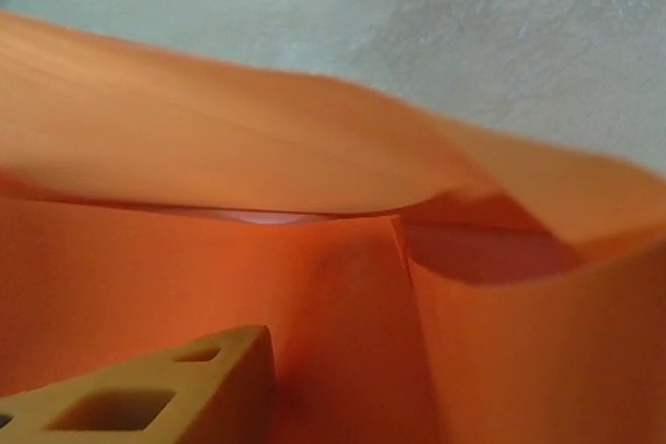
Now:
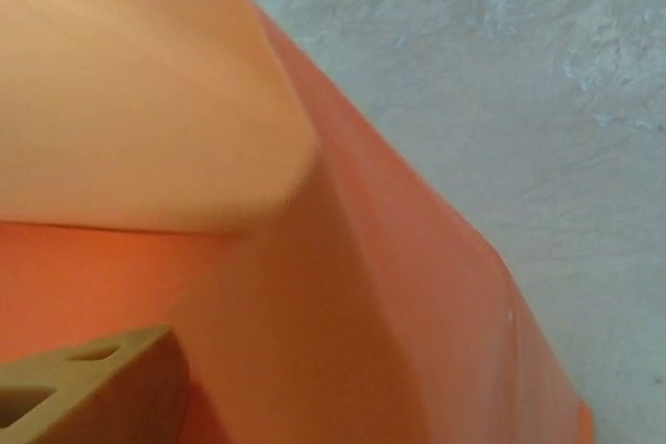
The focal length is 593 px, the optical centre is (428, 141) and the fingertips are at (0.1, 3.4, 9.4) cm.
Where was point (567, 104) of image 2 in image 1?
out of view
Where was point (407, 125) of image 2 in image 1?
[541, 115]
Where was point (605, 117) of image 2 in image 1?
out of view
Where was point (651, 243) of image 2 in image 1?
out of view
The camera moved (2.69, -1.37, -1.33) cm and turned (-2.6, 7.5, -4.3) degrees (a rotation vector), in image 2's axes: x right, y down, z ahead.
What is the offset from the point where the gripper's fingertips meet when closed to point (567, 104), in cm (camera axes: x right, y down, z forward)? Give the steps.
Same point in image 1: out of view, so can't triangulate
Depth by eye ~ 26.3 cm
Right of the camera = (x - centre x) * depth / focal length = (567 - 428) * 26.3 / 593 = 6.2 cm
Down from the camera = (y - centre y) * depth / focal length = (104 - 141) * 26.3 / 593 = -1.6 cm
Offset = (right, down, depth) - fingertips = (6.2, -1.6, 26.3) - (0.1, 3.4, 9.4) = (6.1, -5.0, 16.9) cm
Is that point where the fingertips would close? no
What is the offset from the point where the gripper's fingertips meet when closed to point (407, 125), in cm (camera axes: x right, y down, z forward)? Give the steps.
Same point in image 1: (541, 115)
Lens distortion: small
With the camera's turn undone = (541, 115) rotated by (2.6, -7.5, 4.3) degrees = (465, 94)
Disparity in x = 465 - 407 = 58 px
Pixels from centre = 465 - 428 = 37 px
Depth = (focal length * move right - pixels from centre * move ahead) / disparity = (593 * 2.69 - 37 * (-1.33)) / 58 = (1595.17 - (-49.21)) / 58 = 1644.38 / 58 = 28.4 cm
Right of the camera = (x - centre x) * depth / focal length = (407 - 428) * 28.4 / 593 = -1.0 cm
Down from the camera = (y - centre y) * depth / focal length = (125 - 141) * 28.4 / 593 = -0.8 cm
Offset = (right, down, depth) - fingertips = (-1.0, -0.8, 28.4) - (0.1, 3.4, 9.4) = (-1.1, -4.2, 19.0) cm
Is that point where the fingertips would close? no
